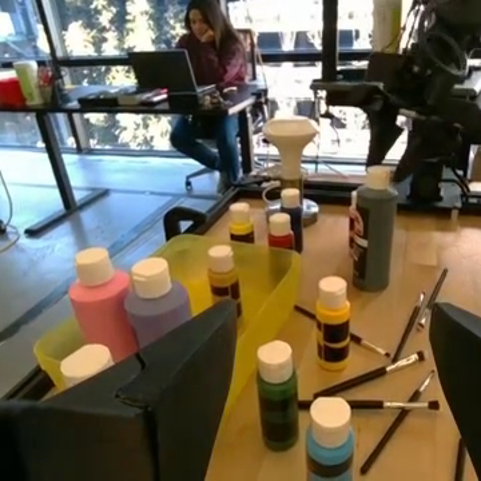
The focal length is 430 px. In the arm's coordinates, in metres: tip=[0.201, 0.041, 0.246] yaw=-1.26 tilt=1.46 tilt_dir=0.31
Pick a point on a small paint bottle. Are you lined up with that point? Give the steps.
Small paint bottle: pixel (275, 380)
Where the gripper would land if lowered vertically: below the picture
Offset right in the picture ≈ -0.025 m
Offset up in the picture ≈ 0.164 m
Picture right, in the arm's axes = (cos(yaw), sin(yaw)) = (cos(-1.26), sin(-1.26)) = (0.306, -0.952)
Picture up, in the arm's axes = (-sin(yaw), cos(yaw)) = (0.952, 0.306)
Move = offset right × picture right + offset up × picture up = -0.025 × (0.306, -0.952) + 0.164 × (0.952, 0.306) = (0.148, 0.074) m
New position = tip + move = (0.201, 0.041) + (0.148, 0.074) = (0.349, 0.115) m
Length of the move = √(0.148² + 0.074²) = 0.165 m
Lined up (within 0.02 m)? 0.165 ≥ 0.02, so no
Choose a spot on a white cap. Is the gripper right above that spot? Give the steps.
White cap: pixel (329, 409)
Where the gripper would land if lowered vertically: below the picture
Offset right in the picture ≈ 0.013 m
Offset up in the picture ≈ 0.119 m
Picture right, in the arm's axes = (cos(yaw), sin(yaw)) = (cos(-1.26), sin(-1.26)) = (0.306, -0.952)
Picture up, in the arm's axes = (-sin(yaw), cos(yaw)) = (0.952, 0.306)
Move = offset right × picture right + offset up × picture up = 0.013 × (0.306, -0.952) + 0.119 × (0.952, 0.306) = (0.117, 0.024) m
New position = tip + move = (0.201, 0.041) + (0.117, 0.024) = (0.318, 0.065) m
Length of the move = √(0.117² + 0.024²) = 0.119 m
Lined up (within 0.02 m)? 0.119 ≥ 0.02, so no
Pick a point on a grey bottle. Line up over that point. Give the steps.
Grey bottle: pixel (376, 194)
Where the gripper would land if lowered vertically: below the picture
Offset right in the picture ≈ 0.089 m
Offset up in the picture ≈ 0.402 m
Picture right, in the arm's axes = (cos(yaw), sin(yaw)) = (cos(-1.26), sin(-1.26)) = (0.306, -0.952)
Picture up, in the arm's axes = (-sin(yaw), cos(yaw)) = (0.952, 0.306)
Move = offset right × picture right + offset up × picture up = 0.089 × (0.306, -0.952) + 0.402 × (0.952, 0.306) = (0.410, 0.038) m
New position = tip + move = (0.201, 0.041) + (0.410, 0.038) = (0.611, 0.079) m
Length of the move = √(0.410² + 0.038²) = 0.412 m
Lined up to begin with (within 0.02 m)? 0.412 ≥ 0.02, so no
